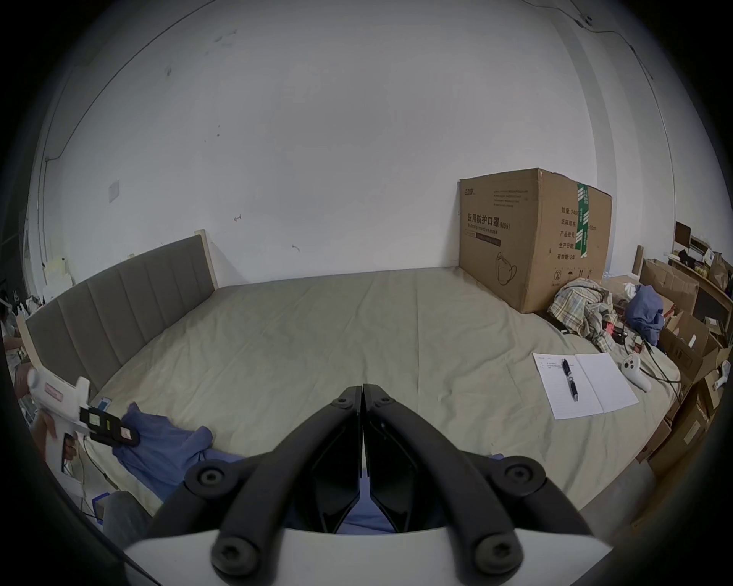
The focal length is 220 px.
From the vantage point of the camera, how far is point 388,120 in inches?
34.24

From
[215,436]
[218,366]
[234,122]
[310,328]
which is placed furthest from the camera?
[234,122]

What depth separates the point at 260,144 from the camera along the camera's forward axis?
893 millimetres

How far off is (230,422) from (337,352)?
0.309 m

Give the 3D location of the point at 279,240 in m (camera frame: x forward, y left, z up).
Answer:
(1.112, 0.478, 0.292)

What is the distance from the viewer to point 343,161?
96.0cm

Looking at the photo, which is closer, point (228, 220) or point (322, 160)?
point (322, 160)

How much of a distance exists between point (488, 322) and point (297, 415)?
1.921ft

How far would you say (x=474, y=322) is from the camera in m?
0.615

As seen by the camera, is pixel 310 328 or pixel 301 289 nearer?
pixel 310 328

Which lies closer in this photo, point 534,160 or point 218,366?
point 218,366

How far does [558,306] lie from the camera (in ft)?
1.766

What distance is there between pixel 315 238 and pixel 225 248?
0.583 meters

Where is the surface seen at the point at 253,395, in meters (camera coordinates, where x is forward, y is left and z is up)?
(0.403, 0.249, -0.223)

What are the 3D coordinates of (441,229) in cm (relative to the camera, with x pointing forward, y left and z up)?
(110.4, -40.6, 34.9)

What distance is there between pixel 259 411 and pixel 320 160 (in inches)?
42.82

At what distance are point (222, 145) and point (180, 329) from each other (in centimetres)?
101.7

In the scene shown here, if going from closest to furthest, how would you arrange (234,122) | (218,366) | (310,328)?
(218,366), (310,328), (234,122)

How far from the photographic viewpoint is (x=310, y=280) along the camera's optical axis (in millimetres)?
1104

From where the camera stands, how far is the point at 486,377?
0.405 meters

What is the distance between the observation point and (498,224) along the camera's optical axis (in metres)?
0.740

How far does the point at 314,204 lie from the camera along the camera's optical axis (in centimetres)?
104.3

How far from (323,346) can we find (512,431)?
19.06 inches
